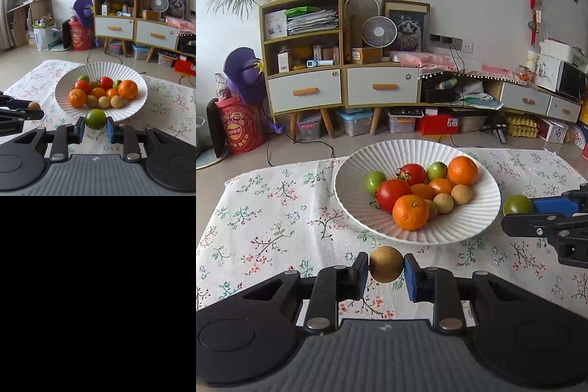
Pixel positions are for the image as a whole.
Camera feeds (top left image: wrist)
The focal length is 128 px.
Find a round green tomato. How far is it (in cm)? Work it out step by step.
Pixel: (95, 119)
Edge pixels: (94, 130), (96, 109)
Span in pixels = √((96 - 94)² + (130 - 109)²) = 21 px
True span ≈ 2.3 cm
Distance from the camera = focal length × true span / span in pixels = 128 × 2.3 / 21 = 14.0 cm
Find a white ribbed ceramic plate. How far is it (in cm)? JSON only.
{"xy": [130, 71], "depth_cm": 31.9}
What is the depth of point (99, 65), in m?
0.355
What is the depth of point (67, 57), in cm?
125.4
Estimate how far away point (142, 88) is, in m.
0.268
